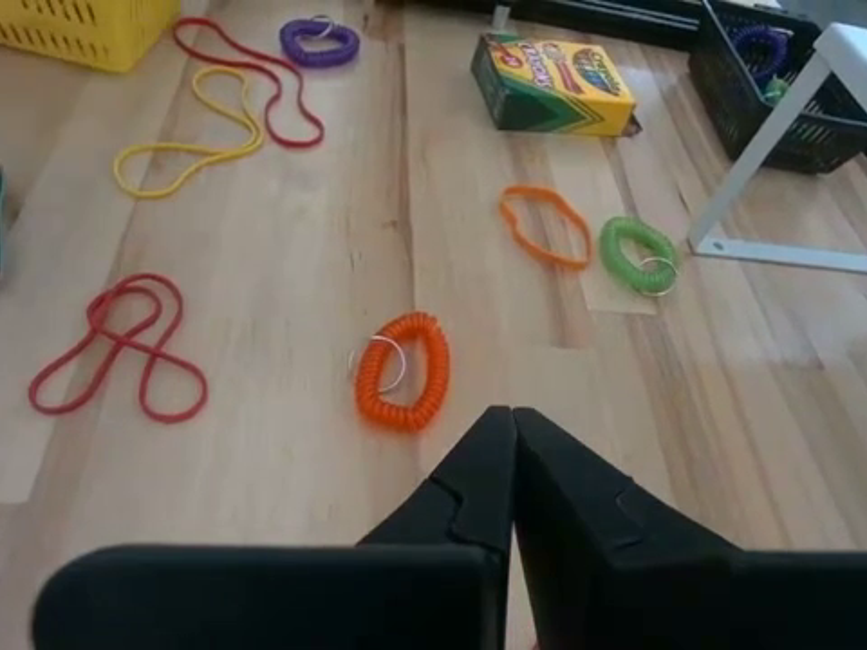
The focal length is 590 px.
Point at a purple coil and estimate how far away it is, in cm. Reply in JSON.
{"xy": [320, 42], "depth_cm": 40.1}
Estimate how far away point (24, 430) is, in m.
0.214
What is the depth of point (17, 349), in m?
0.232
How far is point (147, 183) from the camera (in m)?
0.296
